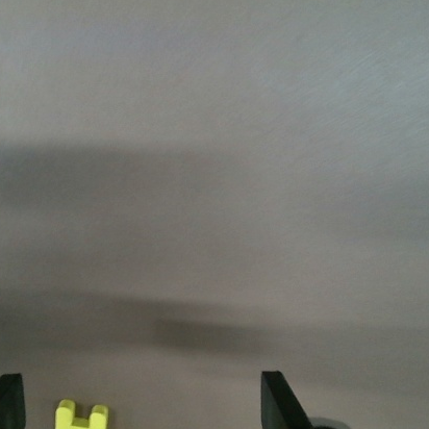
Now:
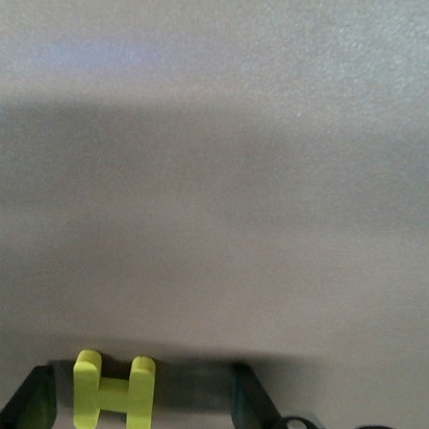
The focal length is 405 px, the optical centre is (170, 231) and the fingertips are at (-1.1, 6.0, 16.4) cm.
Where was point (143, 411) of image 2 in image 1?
out of view
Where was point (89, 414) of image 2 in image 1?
out of view
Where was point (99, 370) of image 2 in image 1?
[73, 412]
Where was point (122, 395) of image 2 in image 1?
out of view
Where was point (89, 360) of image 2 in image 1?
[66, 406]
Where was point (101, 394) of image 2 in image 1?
[72, 428]
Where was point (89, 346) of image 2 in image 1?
[68, 396]
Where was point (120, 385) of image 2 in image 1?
[85, 422]
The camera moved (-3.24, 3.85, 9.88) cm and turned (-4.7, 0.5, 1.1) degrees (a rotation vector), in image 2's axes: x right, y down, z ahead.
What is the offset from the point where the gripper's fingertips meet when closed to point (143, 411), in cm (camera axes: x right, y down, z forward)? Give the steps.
Match in image 1: out of view, so can't triangulate
Estimated depth ≈ 14.5 cm
Right of the camera = (x - centre x) * depth / focal length = (143 - 170) * 14.5 / 405 = -1.0 cm
Down from the camera = (y - centre y) * depth / focal length = (411 - 231) * 14.5 / 405 = 6.4 cm
Offset = (right, down, depth) - fingertips = (-1.0, 6.4, 14.5) - (-1.1, 6.0, 16.4) = (0.1, 0.4, -1.9) cm
Between the fingers? yes
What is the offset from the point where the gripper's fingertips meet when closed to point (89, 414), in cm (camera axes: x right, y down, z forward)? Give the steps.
Match in image 1: out of view, so can't triangulate
Estimated depth ≈ 14.6 cm
Right of the camera = (x - centre x) * depth / focal length = (89 - 170) * 14.6 / 405 = -2.9 cm
Down from the camera = (y - centre y) * depth / focal length = (414 - 231) * 14.6 / 405 = 6.6 cm
Offset = (right, down, depth) - fingertips = (-2.9, 6.6, 14.6) - (-1.1, 6.0, 16.4) = (-1.8, 0.6, -1.8) cm
Between the fingers? yes
